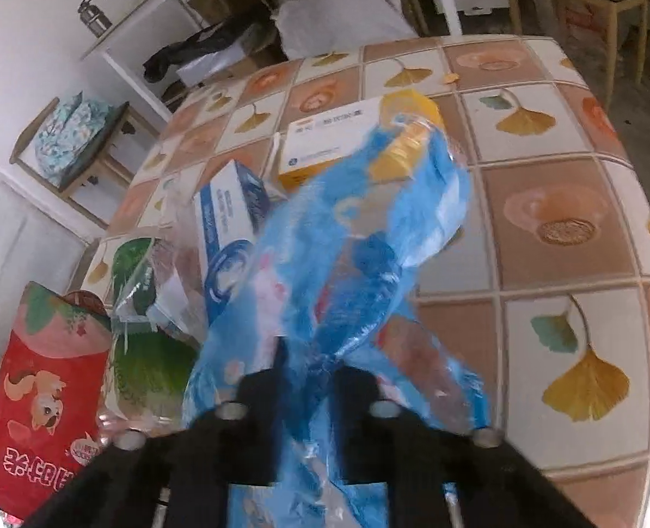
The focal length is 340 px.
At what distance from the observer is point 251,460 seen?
6.8cm

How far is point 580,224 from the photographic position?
0.526ft

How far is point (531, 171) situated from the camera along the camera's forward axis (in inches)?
7.59

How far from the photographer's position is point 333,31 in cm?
110.1

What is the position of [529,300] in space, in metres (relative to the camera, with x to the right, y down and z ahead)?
(0.112, 0.020, 0.157)

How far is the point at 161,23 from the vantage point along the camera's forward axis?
1.419m

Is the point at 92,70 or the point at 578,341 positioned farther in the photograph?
the point at 92,70

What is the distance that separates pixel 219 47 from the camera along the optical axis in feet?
3.199

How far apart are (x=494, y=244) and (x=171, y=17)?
2202 mm

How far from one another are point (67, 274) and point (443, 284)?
1.914m

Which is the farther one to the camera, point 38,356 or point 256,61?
point 256,61

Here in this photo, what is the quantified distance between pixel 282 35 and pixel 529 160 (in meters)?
1.189

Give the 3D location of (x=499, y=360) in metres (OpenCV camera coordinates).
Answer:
(0.090, 0.049, 0.150)

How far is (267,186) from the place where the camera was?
304mm

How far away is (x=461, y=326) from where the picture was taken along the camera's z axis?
6.64 inches

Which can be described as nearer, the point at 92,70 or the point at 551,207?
the point at 551,207

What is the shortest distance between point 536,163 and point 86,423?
399 millimetres

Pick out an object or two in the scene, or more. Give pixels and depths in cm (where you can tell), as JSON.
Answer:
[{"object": "red snack bag", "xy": [42, 406], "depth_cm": 18.0}, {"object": "yellow-white box", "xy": [336, 134], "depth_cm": 24.8}, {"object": "white-blue box", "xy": [227, 216], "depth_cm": 20.7}, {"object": "crumpled blue plastic wrapper", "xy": [363, 232]}]
